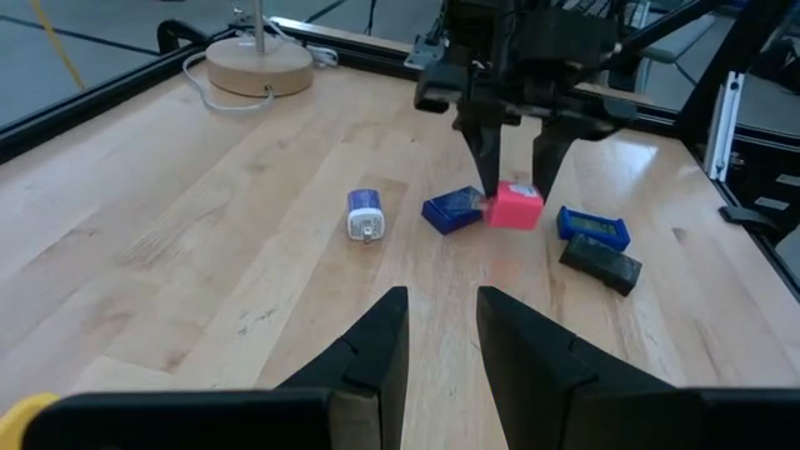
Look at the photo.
The arm must reach the blue chunk near x=451, y=213, starting from the blue rectangle near x=606, y=230; which direction across the image is that, left or right? Answer: left
If the image is turned a quarter turn clockwise, does the blue rectangle near x=606, y=230 end up lower or higher than the blue chunk near x=451, y=213? Answer: lower
